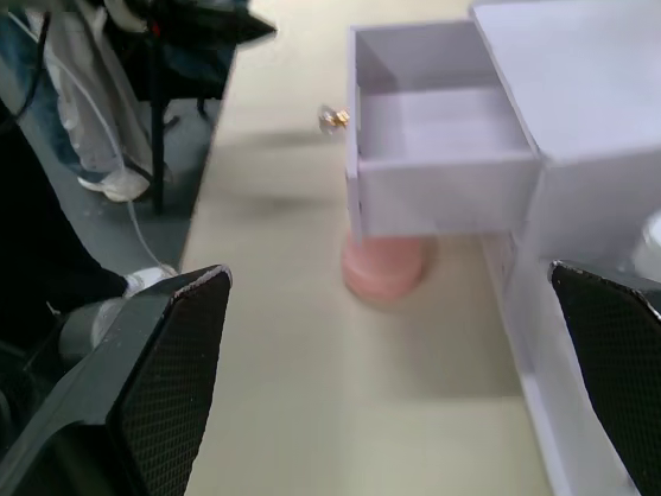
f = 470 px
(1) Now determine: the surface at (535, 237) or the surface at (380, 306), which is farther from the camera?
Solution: the surface at (380, 306)
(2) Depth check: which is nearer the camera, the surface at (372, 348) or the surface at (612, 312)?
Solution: the surface at (612, 312)
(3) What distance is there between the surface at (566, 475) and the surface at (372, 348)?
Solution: ~11.7 centimeters
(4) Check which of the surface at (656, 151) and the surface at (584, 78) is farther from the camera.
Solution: the surface at (584, 78)
